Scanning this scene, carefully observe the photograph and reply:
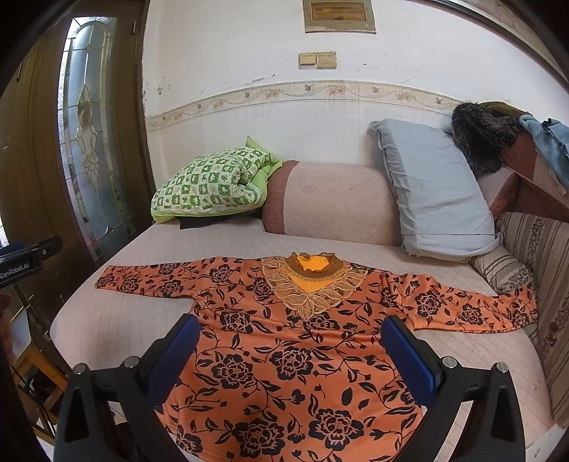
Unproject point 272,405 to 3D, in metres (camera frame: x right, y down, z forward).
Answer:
(-0.024, 0.237, 0.274)

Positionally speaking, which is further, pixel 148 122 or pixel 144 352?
pixel 148 122

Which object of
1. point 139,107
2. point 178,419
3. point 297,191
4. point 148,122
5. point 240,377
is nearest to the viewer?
point 178,419

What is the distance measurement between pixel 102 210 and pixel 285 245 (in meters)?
1.023

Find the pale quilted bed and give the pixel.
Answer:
(117, 320)

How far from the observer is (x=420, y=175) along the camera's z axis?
0.568m

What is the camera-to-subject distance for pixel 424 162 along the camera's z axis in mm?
586

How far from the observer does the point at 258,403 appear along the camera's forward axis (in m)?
0.275

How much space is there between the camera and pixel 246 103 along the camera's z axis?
2.887ft

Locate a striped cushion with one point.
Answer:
(533, 277)

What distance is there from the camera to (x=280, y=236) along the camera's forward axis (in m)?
0.761

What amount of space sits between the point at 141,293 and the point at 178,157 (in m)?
0.981

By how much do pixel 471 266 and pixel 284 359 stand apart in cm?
66.0

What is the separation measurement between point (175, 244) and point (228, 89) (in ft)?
2.658

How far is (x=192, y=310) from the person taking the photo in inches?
17.32

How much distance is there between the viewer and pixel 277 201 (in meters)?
0.774

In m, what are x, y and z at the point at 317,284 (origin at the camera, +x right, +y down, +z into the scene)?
(0.070, 0.081, 0.522)

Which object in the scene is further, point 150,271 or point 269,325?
point 150,271

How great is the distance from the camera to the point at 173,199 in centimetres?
74.0
